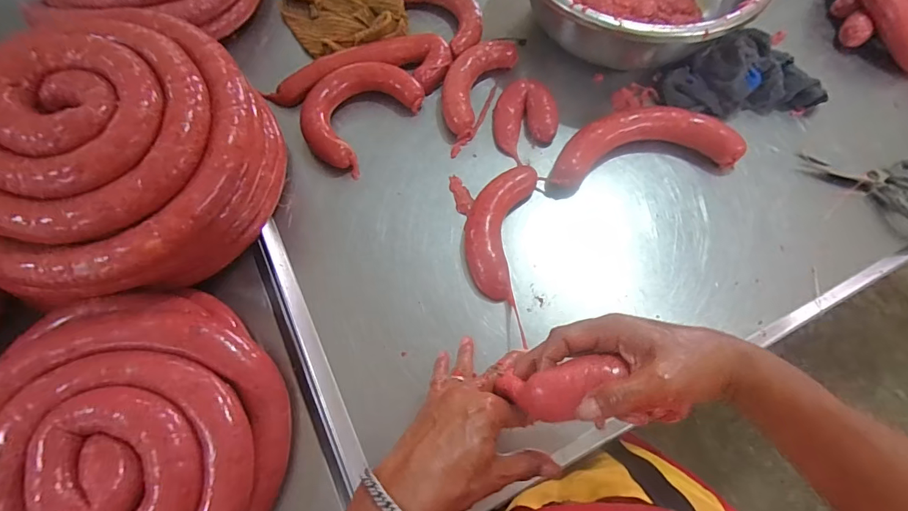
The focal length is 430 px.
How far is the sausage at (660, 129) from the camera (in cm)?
56.5
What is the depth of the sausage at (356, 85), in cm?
58.5
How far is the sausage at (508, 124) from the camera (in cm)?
58.9
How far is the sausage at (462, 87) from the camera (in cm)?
60.5
